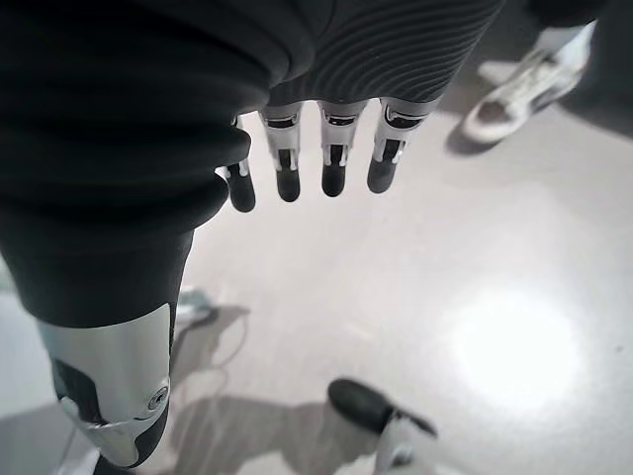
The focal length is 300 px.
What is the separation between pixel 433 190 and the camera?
0.666 m

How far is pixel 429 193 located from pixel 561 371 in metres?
0.397

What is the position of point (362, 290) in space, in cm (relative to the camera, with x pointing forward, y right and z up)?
(63.6, 10.3, -10.8)

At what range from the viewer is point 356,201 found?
69.9 cm

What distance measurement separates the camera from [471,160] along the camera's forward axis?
66.7cm

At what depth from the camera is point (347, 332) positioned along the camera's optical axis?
2.024ft

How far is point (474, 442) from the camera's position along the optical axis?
20.38 inches

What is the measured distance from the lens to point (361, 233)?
673 mm

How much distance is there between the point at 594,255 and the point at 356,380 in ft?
1.641

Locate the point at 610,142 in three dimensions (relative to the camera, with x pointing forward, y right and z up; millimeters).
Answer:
(612, 607, 196)

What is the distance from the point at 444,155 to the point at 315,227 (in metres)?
0.333

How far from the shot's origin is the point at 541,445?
49.6cm

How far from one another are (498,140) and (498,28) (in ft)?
1.085

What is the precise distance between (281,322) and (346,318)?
0.463 feet

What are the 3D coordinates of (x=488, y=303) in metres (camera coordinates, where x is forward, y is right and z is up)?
(0.575, 0.331, -0.122)

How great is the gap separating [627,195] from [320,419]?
2.392 ft

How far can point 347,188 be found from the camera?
71.4 cm

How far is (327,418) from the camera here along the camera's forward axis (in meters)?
0.581
